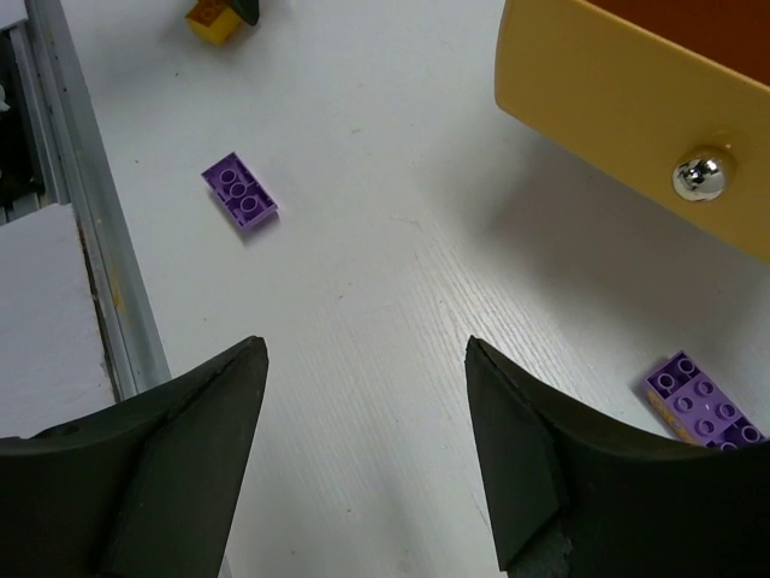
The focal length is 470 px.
Q1. Seen from the wrist camera, if the purple brick at 247,201 were carried over to a box held by the gripper, which way would the purple brick at 247,201 move, left or right?
A1. right

Q2. When packing items in order from the camera's right side to its left side, would the gripper be packed before the yellow lego at 212,18?
A2. yes

Q3. After flipping this image so left swaps with right, is the yellow lego at 212,18 on the right or left?
A3. right

Q4. If I tell the robot to shift its gripper leftward in the camera frame, will that help it reach the purple brick at 247,201?
A4. yes

